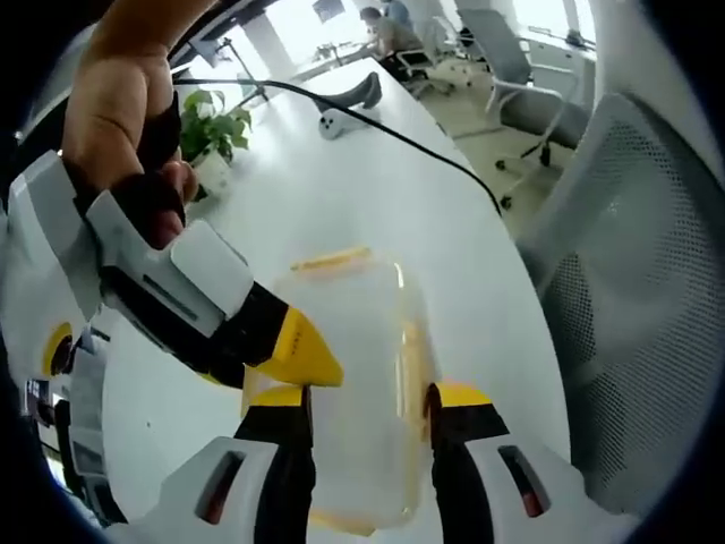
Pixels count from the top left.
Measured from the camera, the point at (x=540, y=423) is 12 centimeters away.
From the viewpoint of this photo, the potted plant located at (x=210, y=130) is 41 centimeters away.
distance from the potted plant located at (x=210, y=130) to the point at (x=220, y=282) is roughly 59 centimeters
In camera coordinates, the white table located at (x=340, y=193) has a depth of 33 centimeters.
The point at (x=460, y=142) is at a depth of 153 centimeters.
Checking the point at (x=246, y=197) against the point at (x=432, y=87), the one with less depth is the point at (x=246, y=197).
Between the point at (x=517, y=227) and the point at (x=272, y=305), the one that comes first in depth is the point at (x=272, y=305).
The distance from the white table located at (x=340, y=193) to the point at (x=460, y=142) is 165 centimeters.
